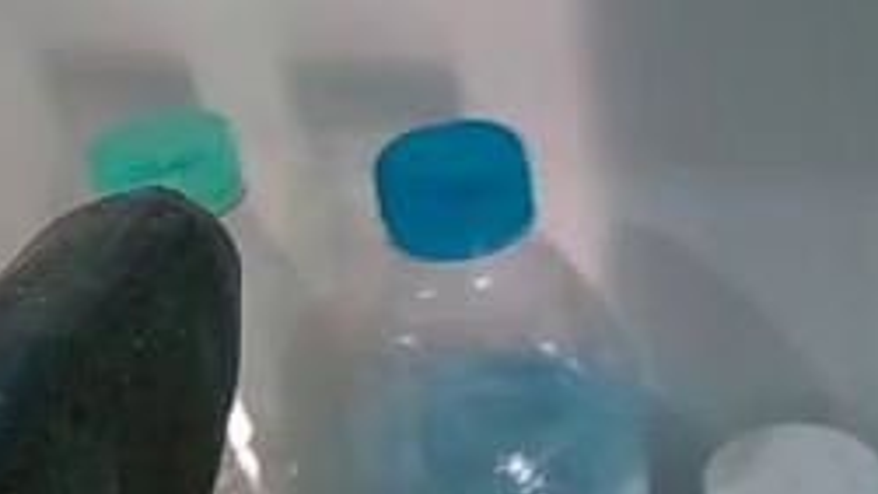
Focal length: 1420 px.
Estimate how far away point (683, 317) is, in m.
0.30
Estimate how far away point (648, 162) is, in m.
0.29
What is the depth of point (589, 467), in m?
0.28
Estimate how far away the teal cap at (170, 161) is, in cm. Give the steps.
Physical size ≈ 2.9 cm
Edge pixels: (92, 161), (239, 161)
Size in the image = 239 − 92 = 147 px
Distance from the camera = focal length × physical size ÷ size in the image = 1420 × 2.9 ÷ 147 = 28.0 cm
